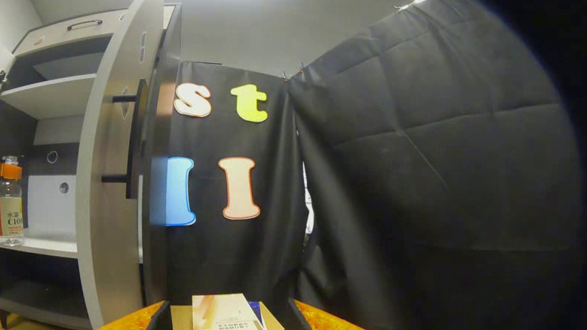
Operator: Which lies at the greater depth: the spot at column 118, row 281 or the cabinet at column 63, row 153? Format: JSON
Robot: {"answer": "cabinet at column 63, row 153"}
Operator: what is distance of the spot at column 166, row 123 to the camera
Measure in cm. Format: JSON
Robot: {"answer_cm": 54.4}
Operator: Give the depth of the spot at column 228, row 298 relative to the camera. Measure in cm. Format: JSON
Robot: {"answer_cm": 60.0}
